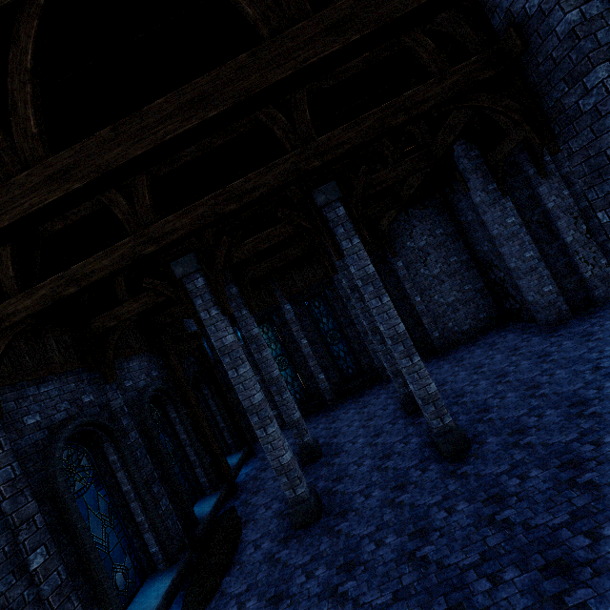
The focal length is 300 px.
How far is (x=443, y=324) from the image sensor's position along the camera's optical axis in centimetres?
1509

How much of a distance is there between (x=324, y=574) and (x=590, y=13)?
9570 mm

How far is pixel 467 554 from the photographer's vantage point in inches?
191

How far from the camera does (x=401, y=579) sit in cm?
497

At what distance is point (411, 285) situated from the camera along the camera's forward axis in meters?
15.1

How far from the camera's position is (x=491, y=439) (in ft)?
23.6

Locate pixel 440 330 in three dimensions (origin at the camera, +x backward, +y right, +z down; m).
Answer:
(-15.09, 6.72, 1.25)

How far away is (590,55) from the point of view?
3.84 m

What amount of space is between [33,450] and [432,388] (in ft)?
27.6

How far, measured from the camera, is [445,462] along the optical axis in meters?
7.20

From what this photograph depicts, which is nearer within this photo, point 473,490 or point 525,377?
point 473,490

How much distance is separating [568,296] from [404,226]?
726cm

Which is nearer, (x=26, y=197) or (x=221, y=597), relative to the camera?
(x=26, y=197)

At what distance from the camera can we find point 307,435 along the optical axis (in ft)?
34.6

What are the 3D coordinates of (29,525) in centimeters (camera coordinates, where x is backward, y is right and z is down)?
(-511, -463, 370)

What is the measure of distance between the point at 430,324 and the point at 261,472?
10.1m

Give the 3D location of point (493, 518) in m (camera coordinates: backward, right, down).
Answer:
(-5.25, 3.24, 3.67)

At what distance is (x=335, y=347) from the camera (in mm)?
15797

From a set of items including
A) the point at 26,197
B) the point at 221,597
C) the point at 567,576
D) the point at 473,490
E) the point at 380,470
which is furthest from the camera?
the point at 380,470

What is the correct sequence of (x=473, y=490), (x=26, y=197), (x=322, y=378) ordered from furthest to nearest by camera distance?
(x=322, y=378) > (x=473, y=490) > (x=26, y=197)

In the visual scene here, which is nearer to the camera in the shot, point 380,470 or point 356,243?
point 356,243

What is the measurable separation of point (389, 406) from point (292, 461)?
18.5ft

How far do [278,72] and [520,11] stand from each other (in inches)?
164
